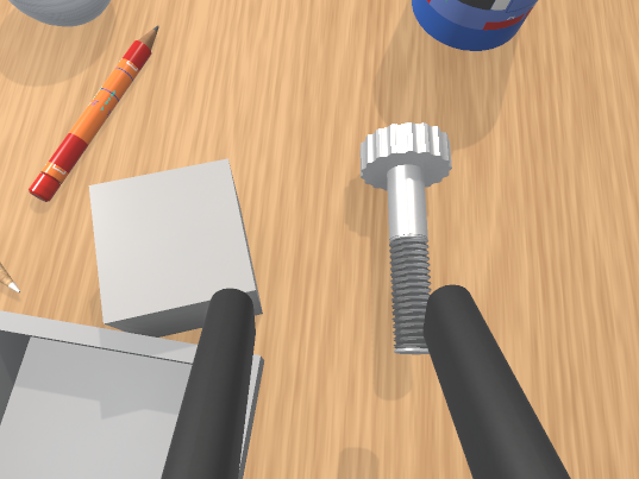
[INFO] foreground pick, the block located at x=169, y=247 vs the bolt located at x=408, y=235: The block
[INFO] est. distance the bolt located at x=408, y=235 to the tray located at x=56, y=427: 157 mm
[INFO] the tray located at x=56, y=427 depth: 173 mm
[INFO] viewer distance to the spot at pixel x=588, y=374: 197 mm
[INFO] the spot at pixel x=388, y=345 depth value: 195 mm
